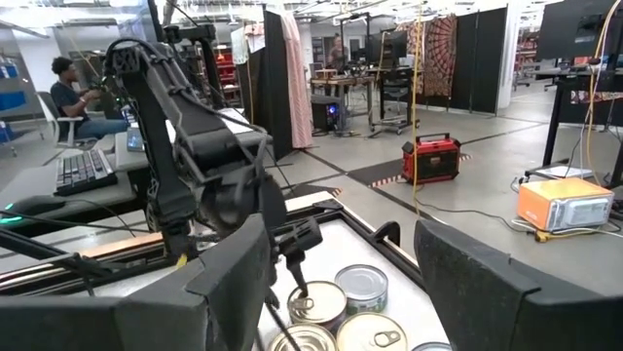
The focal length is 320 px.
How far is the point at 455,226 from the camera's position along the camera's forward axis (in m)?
2.17

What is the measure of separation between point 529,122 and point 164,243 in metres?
5.07

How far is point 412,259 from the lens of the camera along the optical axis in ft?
1.87

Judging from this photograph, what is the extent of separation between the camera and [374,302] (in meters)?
0.47

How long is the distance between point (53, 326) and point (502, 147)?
412.7cm

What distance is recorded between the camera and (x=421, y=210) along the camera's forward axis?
2407mm

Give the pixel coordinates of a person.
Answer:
(67, 93)

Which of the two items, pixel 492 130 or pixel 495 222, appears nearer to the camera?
pixel 495 222

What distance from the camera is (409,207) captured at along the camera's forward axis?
2.44 meters

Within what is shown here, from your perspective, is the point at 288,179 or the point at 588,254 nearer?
the point at 588,254

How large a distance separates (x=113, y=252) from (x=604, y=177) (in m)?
3.08

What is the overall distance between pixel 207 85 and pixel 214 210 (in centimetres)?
108.1

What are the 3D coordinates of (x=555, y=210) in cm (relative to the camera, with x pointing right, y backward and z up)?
(148.3, -193.3, -20.8)

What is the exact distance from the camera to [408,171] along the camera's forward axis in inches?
114.38

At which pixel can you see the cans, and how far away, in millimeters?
(340, 311), 435 millimeters

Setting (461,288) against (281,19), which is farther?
(281,19)

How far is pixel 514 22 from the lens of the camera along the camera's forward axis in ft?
13.90

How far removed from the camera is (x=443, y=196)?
2.59 m

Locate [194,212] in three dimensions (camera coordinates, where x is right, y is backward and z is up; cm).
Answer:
(-23.4, -61.1, -6.9)
